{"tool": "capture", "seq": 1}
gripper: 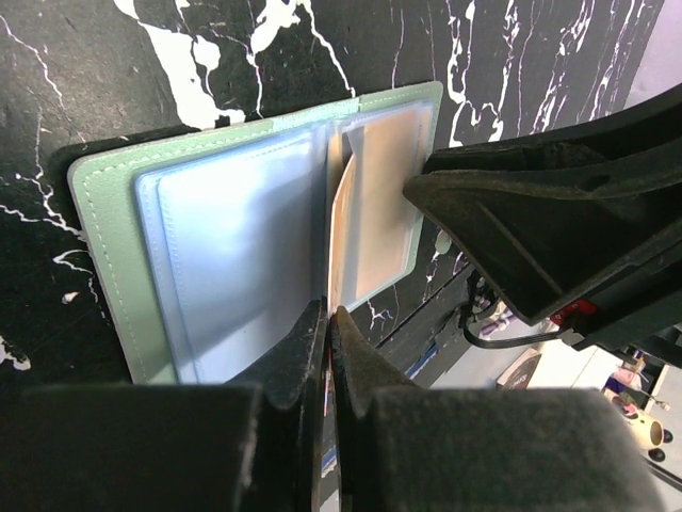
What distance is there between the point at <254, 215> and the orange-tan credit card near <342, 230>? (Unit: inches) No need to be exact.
2 inches
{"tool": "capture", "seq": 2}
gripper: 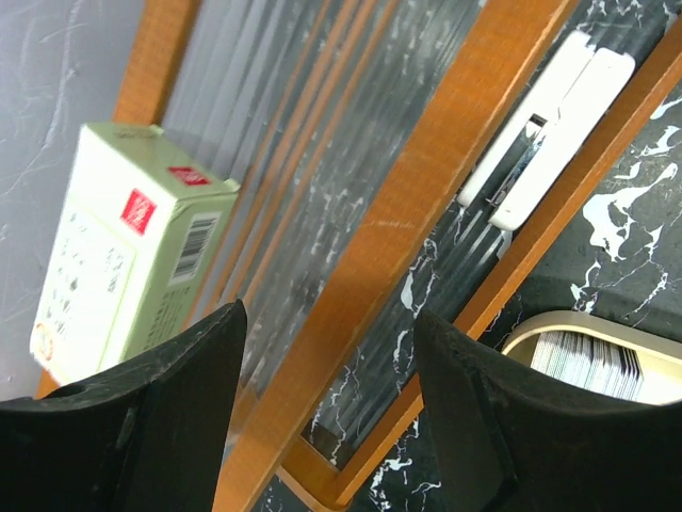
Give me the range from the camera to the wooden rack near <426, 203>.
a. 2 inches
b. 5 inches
b.
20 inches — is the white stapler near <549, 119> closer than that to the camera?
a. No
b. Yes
b.
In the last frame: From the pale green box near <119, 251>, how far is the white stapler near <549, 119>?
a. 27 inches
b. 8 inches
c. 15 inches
b.
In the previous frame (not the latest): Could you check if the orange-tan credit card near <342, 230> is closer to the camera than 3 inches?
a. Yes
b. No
b.
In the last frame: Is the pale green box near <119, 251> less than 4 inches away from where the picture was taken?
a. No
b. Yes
a.
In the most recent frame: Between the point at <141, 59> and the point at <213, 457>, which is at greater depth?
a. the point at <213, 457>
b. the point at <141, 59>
b.
